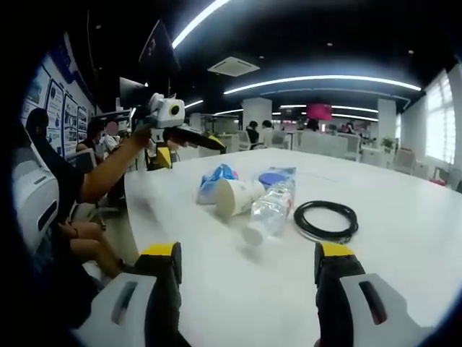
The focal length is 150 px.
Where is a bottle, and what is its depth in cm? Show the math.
Location: (271, 209)
Edges: (253, 205), (286, 218)
Apparent span = √((286 − 253)² + (218 − 205)²) = 35 px
True span ≈ 5.6 cm
Distance from the camera = focal length × true span ÷ apparent span = 150 × 5.6 ÷ 35 = 24.0 cm
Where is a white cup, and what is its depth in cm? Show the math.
Location: (236, 195)
Edges: (240, 181), (240, 212)
Apparent span = 212 − 181 = 31 px
True span ≈ 5.7 cm
Distance from the camera = focal length × true span ÷ apparent span = 150 × 5.7 ÷ 31 = 27.6 cm
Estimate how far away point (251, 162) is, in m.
0.751
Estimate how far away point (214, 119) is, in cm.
505.3
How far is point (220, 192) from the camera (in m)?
0.282
